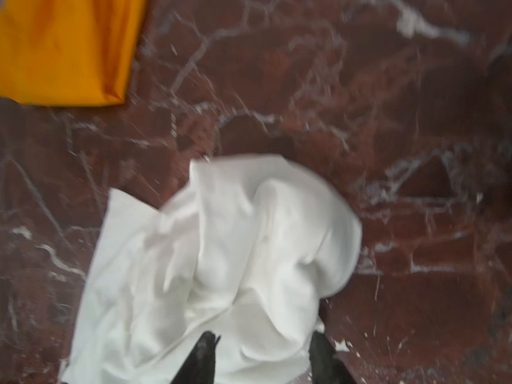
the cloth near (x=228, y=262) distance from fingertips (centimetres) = 11.1
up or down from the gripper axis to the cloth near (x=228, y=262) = down
